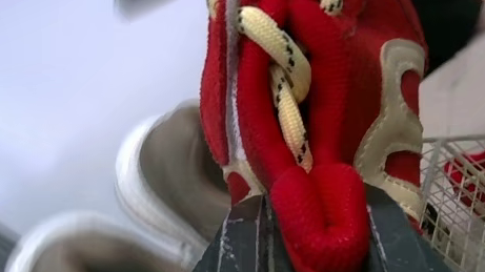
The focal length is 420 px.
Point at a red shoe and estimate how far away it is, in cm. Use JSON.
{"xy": [355, 129], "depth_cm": 9.3}
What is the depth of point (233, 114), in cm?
9.3
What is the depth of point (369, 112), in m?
0.10
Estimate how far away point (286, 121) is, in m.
0.09
